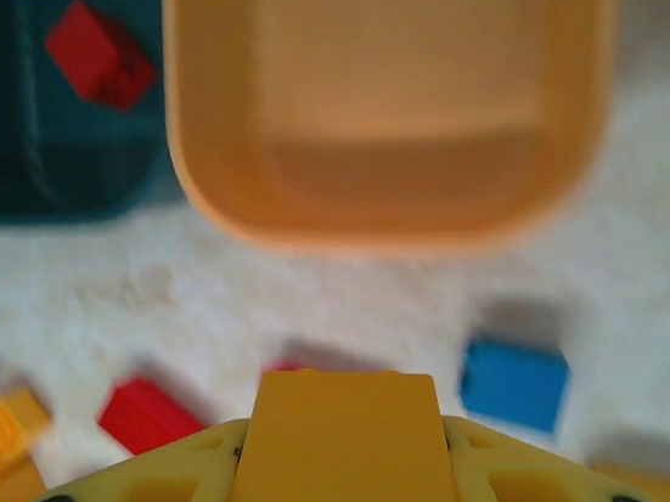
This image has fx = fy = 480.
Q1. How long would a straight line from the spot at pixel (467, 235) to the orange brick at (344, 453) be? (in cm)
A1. 12.0cm

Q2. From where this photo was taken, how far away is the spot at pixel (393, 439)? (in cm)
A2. 6.8cm

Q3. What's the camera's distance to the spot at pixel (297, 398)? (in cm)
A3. 7.9cm

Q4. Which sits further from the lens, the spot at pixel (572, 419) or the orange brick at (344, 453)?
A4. The spot at pixel (572, 419)

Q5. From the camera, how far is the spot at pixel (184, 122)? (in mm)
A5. 200mm

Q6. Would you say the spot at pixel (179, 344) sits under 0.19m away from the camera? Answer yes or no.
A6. No

